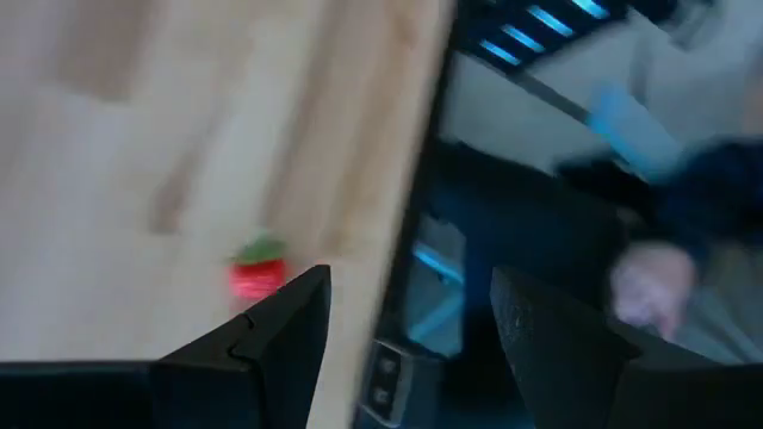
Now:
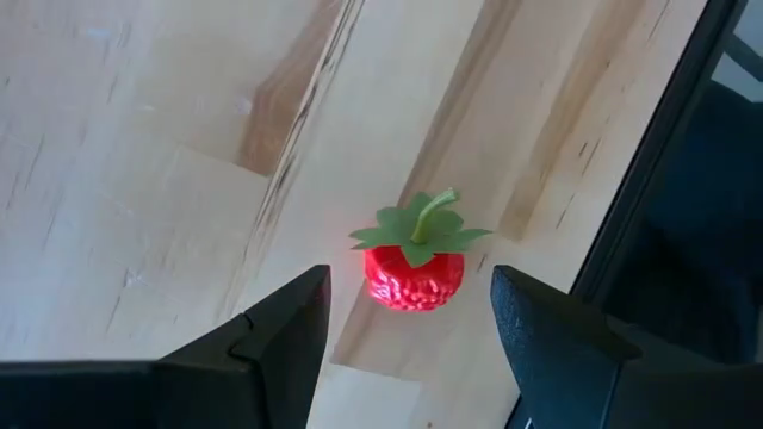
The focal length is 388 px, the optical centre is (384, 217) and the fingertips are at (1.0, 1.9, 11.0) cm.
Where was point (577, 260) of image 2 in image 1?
[378, 264]
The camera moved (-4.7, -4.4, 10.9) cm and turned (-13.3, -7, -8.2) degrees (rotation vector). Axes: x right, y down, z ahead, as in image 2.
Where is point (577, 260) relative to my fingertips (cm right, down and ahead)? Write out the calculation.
Same point in image 1: (378, 264)
Lens distortion: small
Without the rotation = (378, 264) rotated by (13.3, 7, 8.2) degrees = (425, 176)
Parallax in x = 425 − 577 = -152 px
Pixels from centre = 425 − 384 = 41 px
Depth = (focal length × move right − pixels from centre × move ahead) / parallax = (388 × (-4.7) − 41 × 10.9) / (-152) = (-1823.6 − 446.9) / (-152) = -2270.5 / (-152) = 14.9 cm
Right of the camera = (x − centre x) × depth / focal length = (577 − 384) × 14.9 / 388 = 7.4 cm
Down from the camera = (y − centre y) × depth / focal length = (260 − 217) × 14.9 / 388 = 1.7 cm
Offset = (right, down, depth) − fingertips = (7.4, 1.7, 14.9) − (1.0, 1.9, 11.0) = (6.4, -0.2, 3.9) cm
Would closing now pinch that exact spot? no
